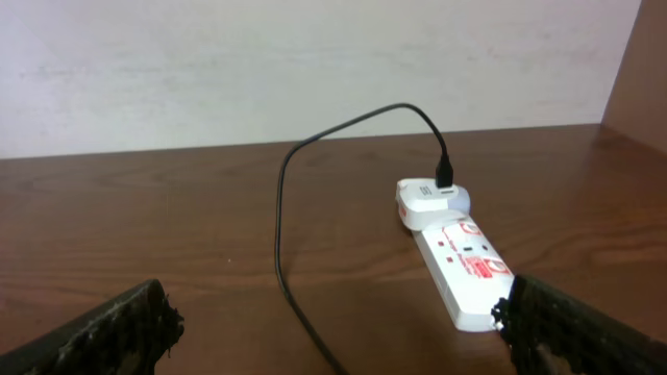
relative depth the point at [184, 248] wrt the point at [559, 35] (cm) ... -18.0
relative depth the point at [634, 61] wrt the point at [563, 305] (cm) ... 49.6
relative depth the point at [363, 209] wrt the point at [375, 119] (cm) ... -19.3
